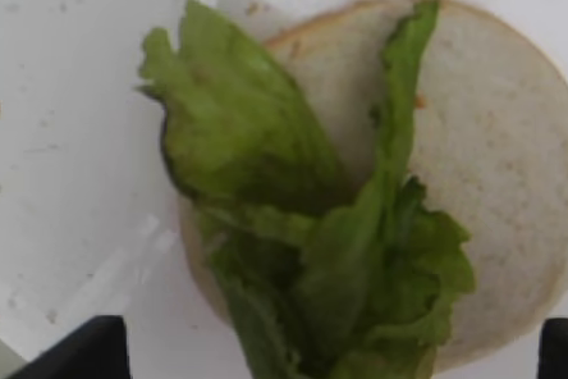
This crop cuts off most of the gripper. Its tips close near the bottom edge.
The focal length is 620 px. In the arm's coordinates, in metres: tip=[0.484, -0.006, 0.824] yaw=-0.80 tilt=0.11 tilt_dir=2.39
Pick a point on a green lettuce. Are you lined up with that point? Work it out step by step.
Green lettuce: pixel (307, 252)
Spot straight below the gripper: (336, 348)
Error right in the picture ≈ -0.006 m
Error up in the picture ≈ 0.021 m
Picture right, in the arm's axes = (cos(yaw), sin(yaw)) = (cos(-0.80), sin(-0.80)) = (0.697, -0.717)
Picture up, in the arm's axes = (-sin(yaw), cos(yaw)) = (0.717, 0.697)
Move = error right × picture right + error up × picture up = -0.006 × (0.697, -0.717) + 0.021 × (0.717, 0.697) = (0.011, 0.019) m
Target = tip + move = (0.484, -0.006) + (0.011, 0.019) = (0.495, 0.013) m
Distance to move = √(0.011² + 0.019²) = 0.022 m
Lined up (within 0.02 m)? 0.022 ≥ 0.02, so no
